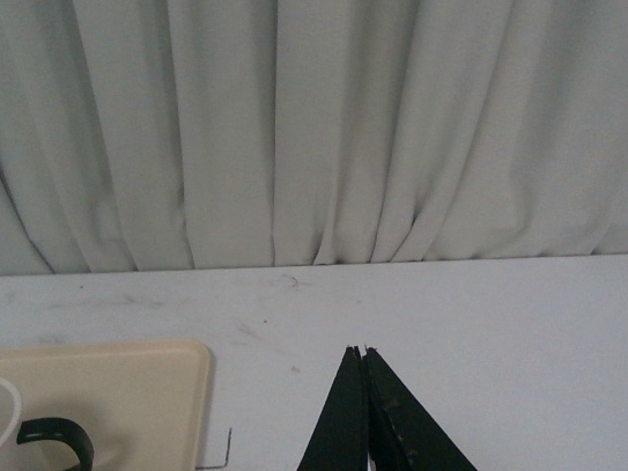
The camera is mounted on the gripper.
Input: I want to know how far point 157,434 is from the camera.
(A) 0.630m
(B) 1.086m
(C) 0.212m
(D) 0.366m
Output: (D)
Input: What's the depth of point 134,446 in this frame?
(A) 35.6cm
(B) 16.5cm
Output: (A)
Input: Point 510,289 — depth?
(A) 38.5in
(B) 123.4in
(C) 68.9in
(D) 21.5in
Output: (D)
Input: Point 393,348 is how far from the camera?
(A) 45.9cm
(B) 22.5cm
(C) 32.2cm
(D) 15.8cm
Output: (A)
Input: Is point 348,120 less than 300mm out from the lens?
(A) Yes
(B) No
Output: (B)
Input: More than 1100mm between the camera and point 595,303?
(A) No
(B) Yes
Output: (A)
